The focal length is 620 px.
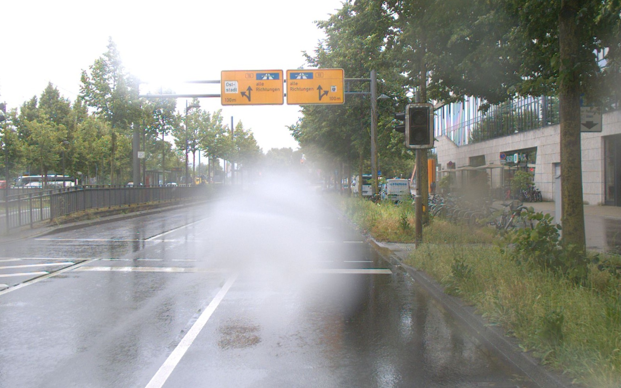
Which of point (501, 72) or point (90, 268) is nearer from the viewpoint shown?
point (90, 268)

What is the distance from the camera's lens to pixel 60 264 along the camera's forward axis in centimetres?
1129

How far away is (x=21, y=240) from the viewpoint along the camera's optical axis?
50.7 feet

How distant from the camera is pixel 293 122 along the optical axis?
152 ft

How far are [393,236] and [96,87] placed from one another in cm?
1658

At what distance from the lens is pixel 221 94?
31807 millimetres

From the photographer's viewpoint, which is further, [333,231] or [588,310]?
[333,231]

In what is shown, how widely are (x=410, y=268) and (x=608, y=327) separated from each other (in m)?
6.31

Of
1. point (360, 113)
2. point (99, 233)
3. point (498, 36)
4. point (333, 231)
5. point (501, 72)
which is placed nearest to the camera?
point (498, 36)

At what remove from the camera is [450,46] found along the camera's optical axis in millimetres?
16788

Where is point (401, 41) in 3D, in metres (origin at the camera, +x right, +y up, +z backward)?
(2.80, 4.48, -18.86)

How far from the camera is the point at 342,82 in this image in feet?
104

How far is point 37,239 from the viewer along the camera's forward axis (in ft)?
52.5

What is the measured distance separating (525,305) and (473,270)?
2010 millimetres

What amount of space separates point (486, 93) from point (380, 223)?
4.59 metres

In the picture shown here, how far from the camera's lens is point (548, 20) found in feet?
28.0

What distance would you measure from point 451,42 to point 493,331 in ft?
32.8

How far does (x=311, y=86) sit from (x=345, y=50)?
7214mm

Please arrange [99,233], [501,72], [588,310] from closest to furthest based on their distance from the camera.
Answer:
[588,310] < [501,72] < [99,233]

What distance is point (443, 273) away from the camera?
29.5ft

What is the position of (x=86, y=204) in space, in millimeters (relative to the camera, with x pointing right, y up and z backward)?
(-8065, -374, -22223)

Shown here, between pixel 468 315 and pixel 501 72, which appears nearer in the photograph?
pixel 468 315

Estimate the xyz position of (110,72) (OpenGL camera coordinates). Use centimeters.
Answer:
(-868, 501, -2665)
